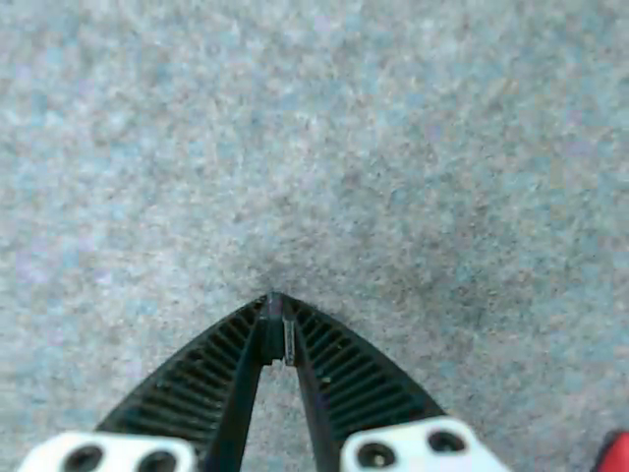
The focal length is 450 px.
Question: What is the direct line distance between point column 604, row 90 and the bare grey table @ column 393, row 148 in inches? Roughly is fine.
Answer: 2 inches

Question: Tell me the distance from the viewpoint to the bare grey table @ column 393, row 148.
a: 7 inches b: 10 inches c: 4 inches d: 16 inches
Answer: c

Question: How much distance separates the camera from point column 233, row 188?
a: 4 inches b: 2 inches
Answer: a

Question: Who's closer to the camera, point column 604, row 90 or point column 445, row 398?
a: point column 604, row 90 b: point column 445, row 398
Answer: a

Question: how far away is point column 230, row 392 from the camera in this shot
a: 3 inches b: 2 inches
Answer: a

